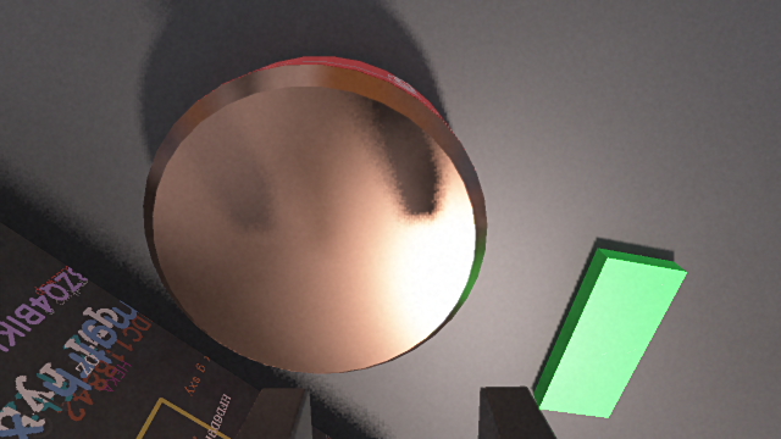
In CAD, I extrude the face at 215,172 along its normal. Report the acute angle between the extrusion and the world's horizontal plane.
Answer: 90°
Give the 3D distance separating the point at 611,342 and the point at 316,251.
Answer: 115 mm
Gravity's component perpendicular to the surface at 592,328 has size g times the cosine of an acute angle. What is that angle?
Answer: 0°
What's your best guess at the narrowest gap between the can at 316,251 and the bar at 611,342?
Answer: 49 mm
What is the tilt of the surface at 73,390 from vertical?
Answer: 0°
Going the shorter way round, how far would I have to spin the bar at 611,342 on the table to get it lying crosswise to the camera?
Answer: 78°
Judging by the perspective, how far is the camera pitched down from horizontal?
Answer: 66°
